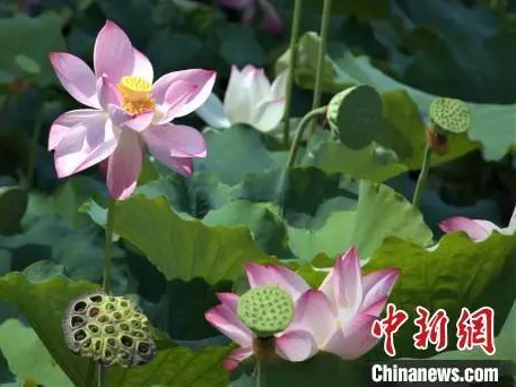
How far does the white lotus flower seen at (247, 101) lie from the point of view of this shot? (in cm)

The depth is 324.6 centimetres.

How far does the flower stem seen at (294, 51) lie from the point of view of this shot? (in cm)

The depth is 314.3 centimetres.

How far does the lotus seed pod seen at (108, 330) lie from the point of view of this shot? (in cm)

The depth is 223.9 centimetres.

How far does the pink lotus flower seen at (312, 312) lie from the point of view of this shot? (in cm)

The depth is 233.1 centimetres.

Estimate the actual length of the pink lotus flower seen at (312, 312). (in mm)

I'd say 188 millimetres.

